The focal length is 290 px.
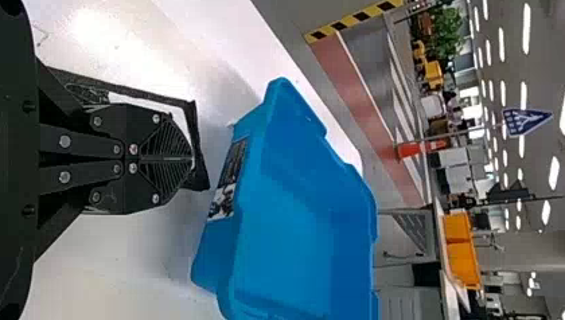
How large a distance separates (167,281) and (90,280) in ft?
0.198

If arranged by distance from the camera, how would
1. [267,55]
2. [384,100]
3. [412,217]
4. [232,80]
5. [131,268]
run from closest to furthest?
[131,268] < [232,80] < [267,55] < [412,217] < [384,100]

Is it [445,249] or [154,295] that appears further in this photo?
[445,249]

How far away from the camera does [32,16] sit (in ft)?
0.626

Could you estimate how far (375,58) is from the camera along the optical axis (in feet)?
16.144

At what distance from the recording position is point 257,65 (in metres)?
0.416

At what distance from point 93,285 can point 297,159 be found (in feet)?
0.901

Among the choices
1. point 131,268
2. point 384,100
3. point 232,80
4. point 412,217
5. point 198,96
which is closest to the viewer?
point 131,268

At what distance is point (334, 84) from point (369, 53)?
6.564 ft

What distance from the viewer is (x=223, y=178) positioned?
0.964 feet

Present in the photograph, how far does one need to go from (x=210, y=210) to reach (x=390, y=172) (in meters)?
4.378

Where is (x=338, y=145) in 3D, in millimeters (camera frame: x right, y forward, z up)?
(120, 628, 31)

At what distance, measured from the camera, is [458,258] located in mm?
1984

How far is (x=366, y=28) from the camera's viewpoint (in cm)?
471.2

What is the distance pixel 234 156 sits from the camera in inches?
11.70

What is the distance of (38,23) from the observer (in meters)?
0.193

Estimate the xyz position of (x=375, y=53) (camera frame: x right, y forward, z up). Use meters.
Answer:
(1.613, 4.998, 1.851)

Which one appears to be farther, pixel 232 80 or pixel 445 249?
pixel 445 249

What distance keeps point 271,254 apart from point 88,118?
0.922ft

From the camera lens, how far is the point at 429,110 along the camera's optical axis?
774.1 cm

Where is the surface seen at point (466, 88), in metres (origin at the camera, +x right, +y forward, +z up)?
(5.075, 7.969, 1.995)

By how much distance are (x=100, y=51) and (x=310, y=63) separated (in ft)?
7.948

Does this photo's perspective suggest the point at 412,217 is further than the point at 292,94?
Yes
